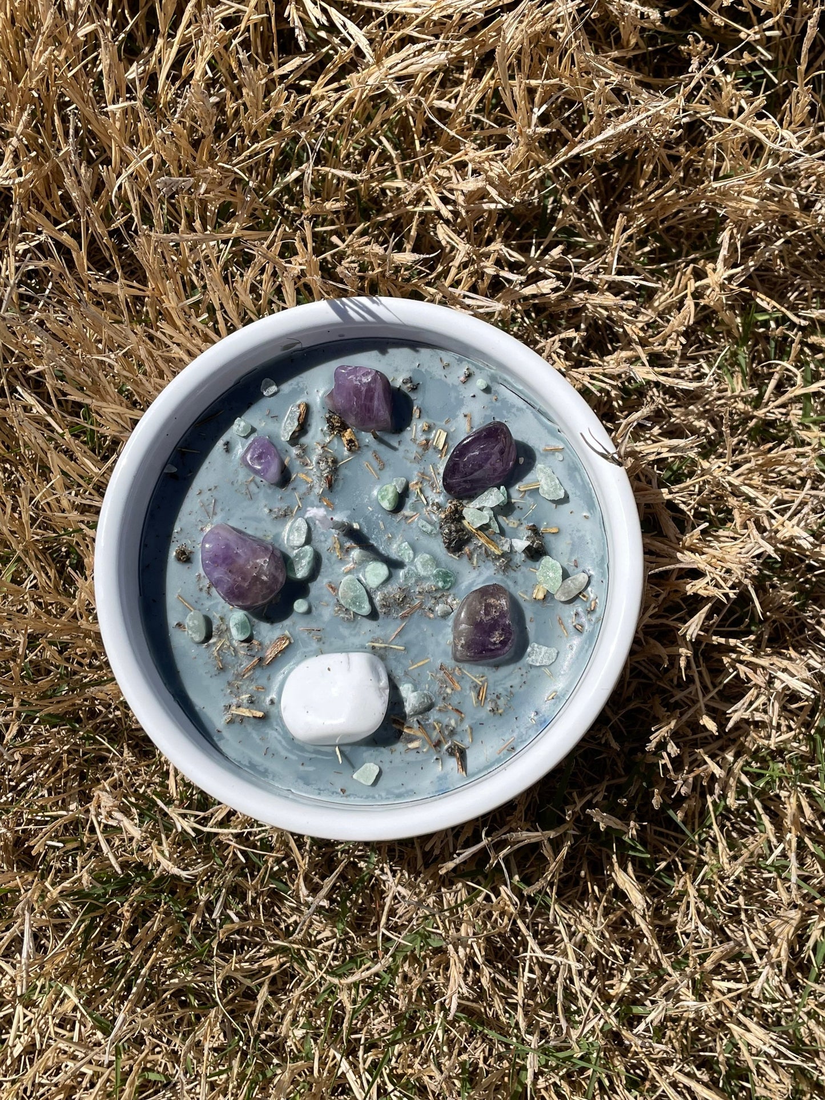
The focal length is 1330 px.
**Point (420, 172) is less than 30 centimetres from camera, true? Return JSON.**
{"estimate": false}

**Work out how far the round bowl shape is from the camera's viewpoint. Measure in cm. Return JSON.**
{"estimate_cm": 35.6}

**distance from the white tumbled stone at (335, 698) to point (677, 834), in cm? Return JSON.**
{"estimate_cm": 13.6}

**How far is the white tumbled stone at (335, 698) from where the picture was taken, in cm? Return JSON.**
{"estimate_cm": 34.5}

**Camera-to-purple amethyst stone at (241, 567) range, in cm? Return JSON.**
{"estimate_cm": 34.8}

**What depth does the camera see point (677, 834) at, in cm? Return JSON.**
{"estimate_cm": 41.8}

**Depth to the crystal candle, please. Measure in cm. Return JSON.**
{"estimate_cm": 35.6}

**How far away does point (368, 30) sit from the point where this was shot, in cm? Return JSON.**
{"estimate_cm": 41.3}

